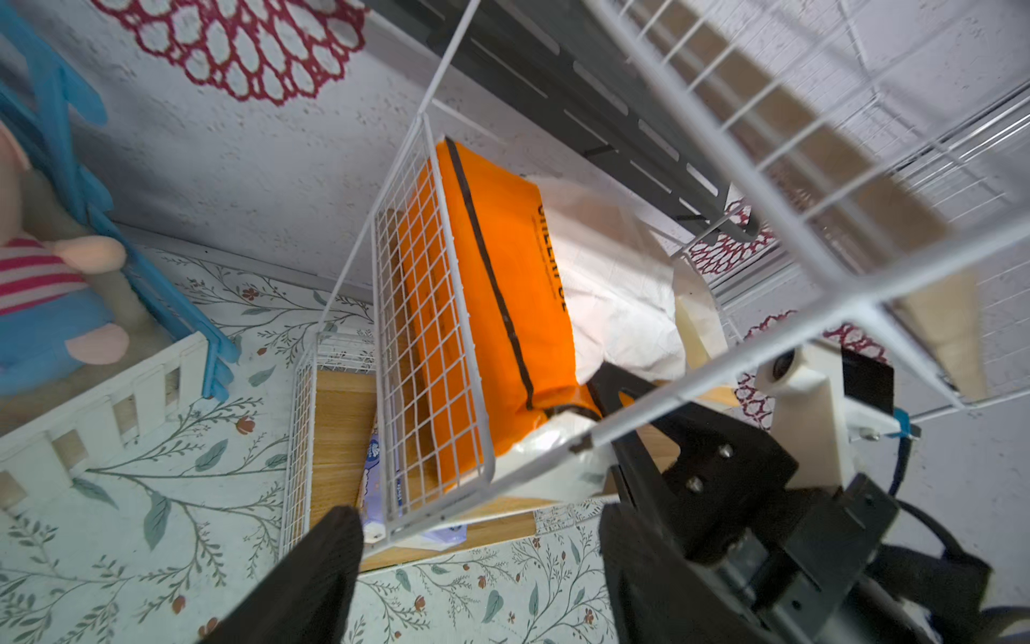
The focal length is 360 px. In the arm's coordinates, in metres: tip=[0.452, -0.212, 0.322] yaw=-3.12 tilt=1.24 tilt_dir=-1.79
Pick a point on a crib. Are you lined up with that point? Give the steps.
Crib: at (80, 434)
Where the gripper would land if lowered vertically: (270, 601)
Error right in the picture ≈ -0.153 m
Error up in the picture ≈ 0.075 m
Picture right, in the arm's axes = (cos(yaw), sin(yaw)) = (cos(-3.12), sin(-3.12)) = (-1.000, -0.022)
Picture up, in the arm's axes = (-sin(yaw), cos(yaw)) = (0.022, -1.000)
Move = error right * picture right + error up * picture up = -0.153 * (-1.000, -0.022) + 0.075 * (0.022, -1.000) = (0.155, -0.072) m
New position = tip + move = (0.452, -0.212) + (0.155, -0.072) = (0.607, -0.284) m
Distance to move = sqrt(0.155^2 + (-0.072)^2) = 0.171 m
Lined up (within 0.02 m)? 0.171 >= 0.02, so no
